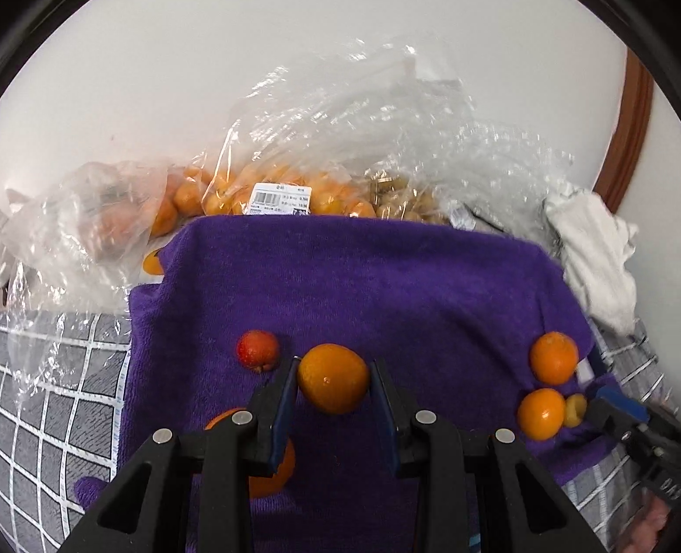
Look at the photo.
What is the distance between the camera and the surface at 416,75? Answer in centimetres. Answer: Looks like 24.0 centimetres.
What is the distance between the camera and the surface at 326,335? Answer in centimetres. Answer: Looks like 16.1 centimetres.
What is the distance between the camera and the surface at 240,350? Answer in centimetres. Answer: Looks like 13.1 centimetres.
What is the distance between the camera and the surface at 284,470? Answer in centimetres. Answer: Looks like 8.7 centimetres.
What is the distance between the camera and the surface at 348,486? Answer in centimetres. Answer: Looks like 10.0 centimetres.
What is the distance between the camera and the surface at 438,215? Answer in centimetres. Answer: Looks like 23.5 centimetres.
